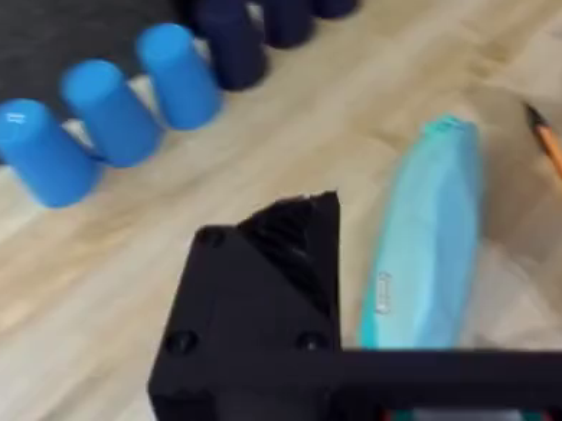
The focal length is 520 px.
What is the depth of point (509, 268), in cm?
49.3
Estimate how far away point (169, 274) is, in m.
0.506
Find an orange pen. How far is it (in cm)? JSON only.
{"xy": [555, 154], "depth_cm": 55.1}
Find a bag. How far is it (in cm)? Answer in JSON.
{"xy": [427, 234], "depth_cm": 41.5}
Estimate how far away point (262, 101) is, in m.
0.619
